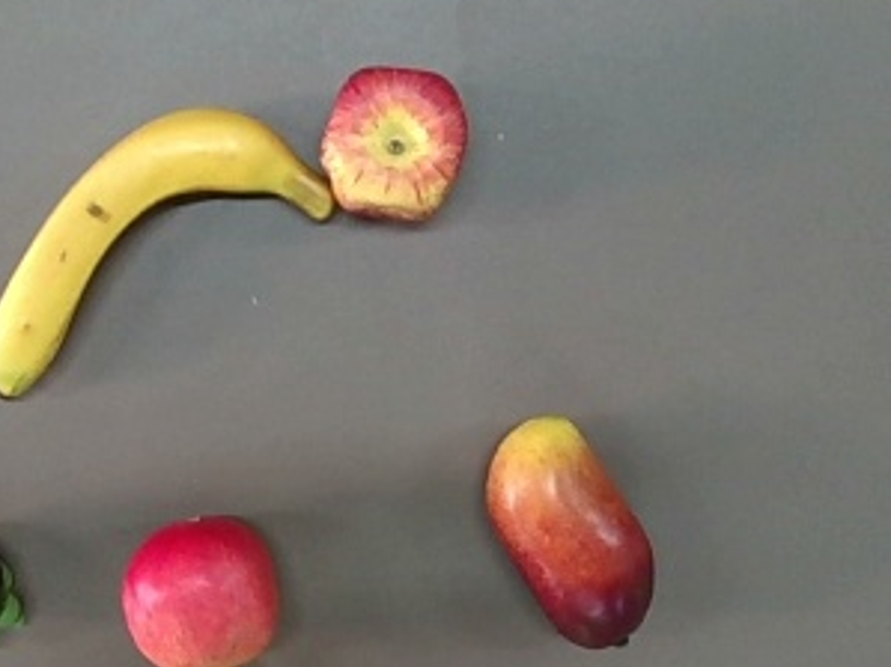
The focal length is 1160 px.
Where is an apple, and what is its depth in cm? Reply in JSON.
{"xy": [394, 135], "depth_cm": 50.0}
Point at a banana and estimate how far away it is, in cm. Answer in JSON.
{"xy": [195, 150], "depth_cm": 52.7}
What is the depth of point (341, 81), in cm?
55.4
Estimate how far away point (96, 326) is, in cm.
58.0
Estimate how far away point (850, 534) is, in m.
0.601
